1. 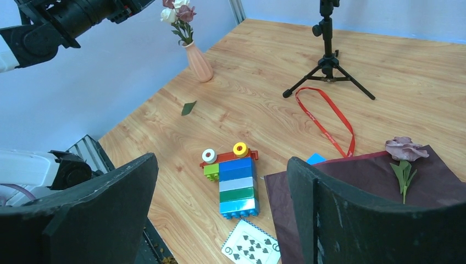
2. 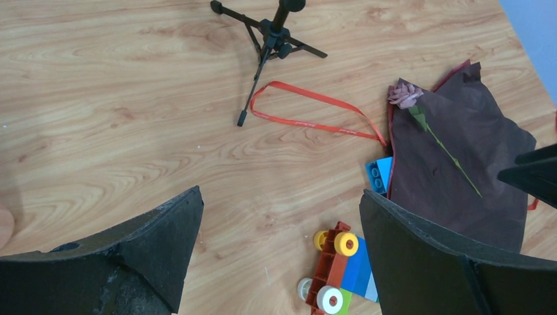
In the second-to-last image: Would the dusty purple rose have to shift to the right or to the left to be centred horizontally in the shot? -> left
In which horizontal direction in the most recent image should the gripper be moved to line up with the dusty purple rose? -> right
